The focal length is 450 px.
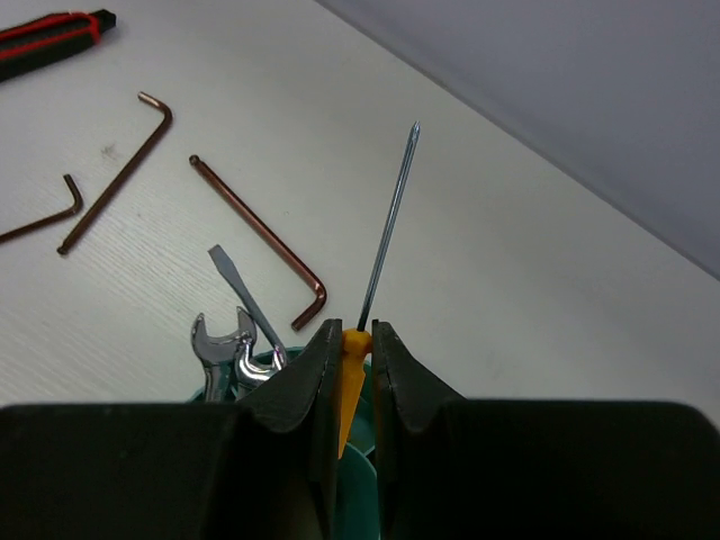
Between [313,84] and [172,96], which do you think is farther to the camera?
[313,84]

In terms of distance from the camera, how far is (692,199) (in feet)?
1.422

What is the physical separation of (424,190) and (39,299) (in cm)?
30.6

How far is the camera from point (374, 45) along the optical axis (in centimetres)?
44.5

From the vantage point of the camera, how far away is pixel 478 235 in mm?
398

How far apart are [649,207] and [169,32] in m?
0.504

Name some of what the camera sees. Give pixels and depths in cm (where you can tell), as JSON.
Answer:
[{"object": "thin screwdriver", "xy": [390, 225]}, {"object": "teal tub", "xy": [358, 485], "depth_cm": 20.1}, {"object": "flat screwdriver blade", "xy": [239, 290]}]

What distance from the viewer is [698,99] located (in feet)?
1.189

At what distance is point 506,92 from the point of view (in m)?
0.446

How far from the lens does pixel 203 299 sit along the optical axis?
0.317m

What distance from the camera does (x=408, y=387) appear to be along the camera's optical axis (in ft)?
0.284

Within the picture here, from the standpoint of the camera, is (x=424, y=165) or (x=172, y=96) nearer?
(x=172, y=96)

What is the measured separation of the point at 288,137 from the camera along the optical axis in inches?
15.05

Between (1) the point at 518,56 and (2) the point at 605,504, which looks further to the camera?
(1) the point at 518,56

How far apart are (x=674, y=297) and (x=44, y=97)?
58.7cm

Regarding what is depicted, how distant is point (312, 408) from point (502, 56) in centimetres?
43.5

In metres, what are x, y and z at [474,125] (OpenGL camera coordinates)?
(0.118, 0.143, -0.442)

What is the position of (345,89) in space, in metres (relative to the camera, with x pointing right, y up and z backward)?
(-0.010, 0.169, -0.417)
